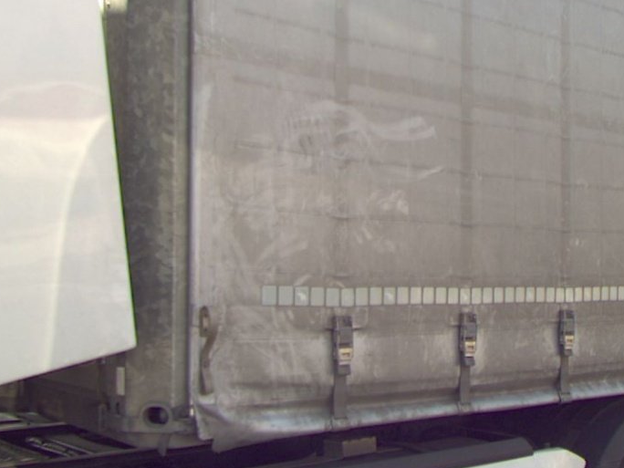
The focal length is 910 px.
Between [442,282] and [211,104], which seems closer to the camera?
[211,104]

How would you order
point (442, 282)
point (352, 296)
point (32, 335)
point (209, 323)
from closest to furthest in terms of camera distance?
point (32, 335)
point (209, 323)
point (352, 296)
point (442, 282)

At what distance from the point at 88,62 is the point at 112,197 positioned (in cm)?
30

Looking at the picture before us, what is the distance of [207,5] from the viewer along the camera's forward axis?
7.59 feet

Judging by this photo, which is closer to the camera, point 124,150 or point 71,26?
point 71,26

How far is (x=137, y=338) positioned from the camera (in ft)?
7.50

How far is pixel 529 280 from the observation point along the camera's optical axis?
117 inches

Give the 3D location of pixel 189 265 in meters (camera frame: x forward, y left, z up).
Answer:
(2.30, 0.31, -0.08)

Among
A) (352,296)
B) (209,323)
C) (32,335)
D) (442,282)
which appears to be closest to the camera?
(32,335)

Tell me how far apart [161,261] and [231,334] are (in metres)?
0.25

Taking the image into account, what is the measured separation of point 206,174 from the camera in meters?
2.35

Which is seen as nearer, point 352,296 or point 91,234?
point 91,234

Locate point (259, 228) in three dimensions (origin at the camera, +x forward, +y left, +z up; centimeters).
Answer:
(240, 14, 1)

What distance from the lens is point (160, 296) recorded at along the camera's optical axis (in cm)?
228

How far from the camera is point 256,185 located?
2.39 m

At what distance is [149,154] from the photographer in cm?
230

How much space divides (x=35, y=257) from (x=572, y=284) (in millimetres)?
1834

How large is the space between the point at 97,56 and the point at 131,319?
0.59 m

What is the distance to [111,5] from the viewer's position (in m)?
2.15

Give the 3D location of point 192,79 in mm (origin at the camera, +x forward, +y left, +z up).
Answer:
(2313, 299, 372)

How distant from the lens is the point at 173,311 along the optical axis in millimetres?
2267

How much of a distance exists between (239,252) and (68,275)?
481 millimetres

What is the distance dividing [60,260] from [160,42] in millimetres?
592
